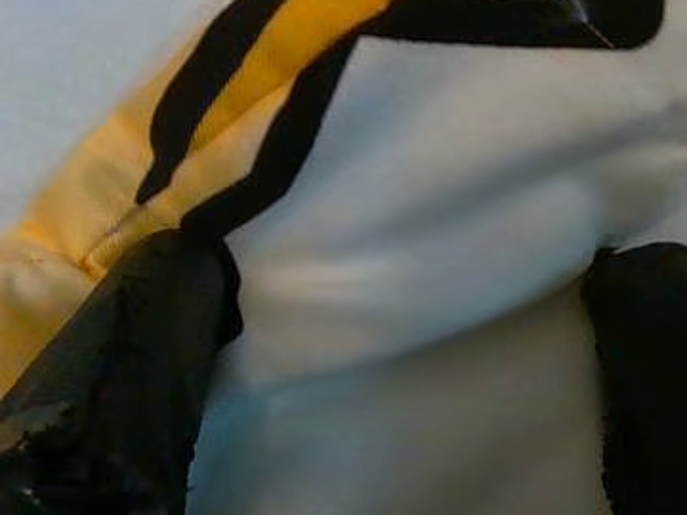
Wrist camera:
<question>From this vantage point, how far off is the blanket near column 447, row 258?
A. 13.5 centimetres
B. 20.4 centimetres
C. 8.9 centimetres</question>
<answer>C</answer>
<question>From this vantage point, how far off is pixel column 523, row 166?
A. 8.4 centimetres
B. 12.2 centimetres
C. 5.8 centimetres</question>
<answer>A</answer>
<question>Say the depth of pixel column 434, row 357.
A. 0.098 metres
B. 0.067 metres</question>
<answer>A</answer>
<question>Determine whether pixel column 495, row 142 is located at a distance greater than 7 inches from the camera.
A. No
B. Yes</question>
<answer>A</answer>
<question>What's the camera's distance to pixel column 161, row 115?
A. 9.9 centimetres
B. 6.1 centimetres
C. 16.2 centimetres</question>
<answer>A</answer>
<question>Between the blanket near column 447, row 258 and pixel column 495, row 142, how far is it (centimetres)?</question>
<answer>1.5 centimetres</answer>
